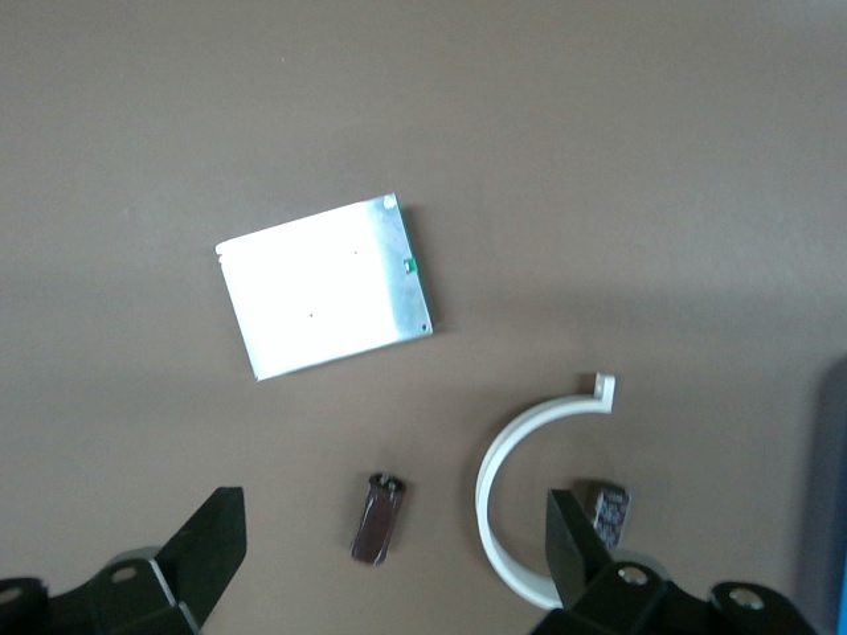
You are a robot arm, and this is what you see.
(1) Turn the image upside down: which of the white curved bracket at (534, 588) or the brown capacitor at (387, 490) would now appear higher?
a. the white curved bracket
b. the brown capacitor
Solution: a.
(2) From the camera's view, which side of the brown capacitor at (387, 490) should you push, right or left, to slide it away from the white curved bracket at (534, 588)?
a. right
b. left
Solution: a.
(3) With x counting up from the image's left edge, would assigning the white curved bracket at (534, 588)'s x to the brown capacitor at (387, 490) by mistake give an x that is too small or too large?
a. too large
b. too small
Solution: a.
